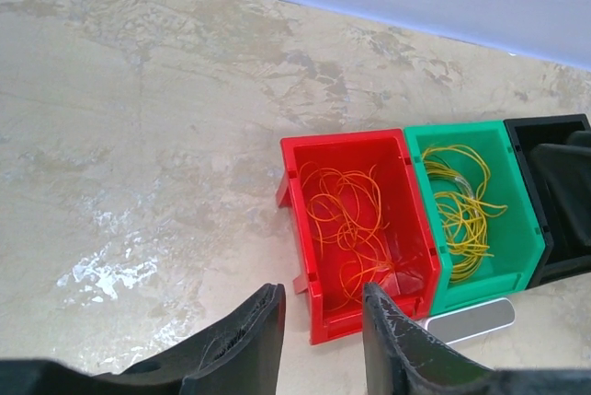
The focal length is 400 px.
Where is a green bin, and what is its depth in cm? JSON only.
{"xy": [517, 244], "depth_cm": 41.4}
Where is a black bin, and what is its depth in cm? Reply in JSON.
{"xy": [568, 260], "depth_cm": 45.7}
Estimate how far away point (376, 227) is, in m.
0.409
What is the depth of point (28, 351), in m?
0.320
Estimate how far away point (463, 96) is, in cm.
51.9
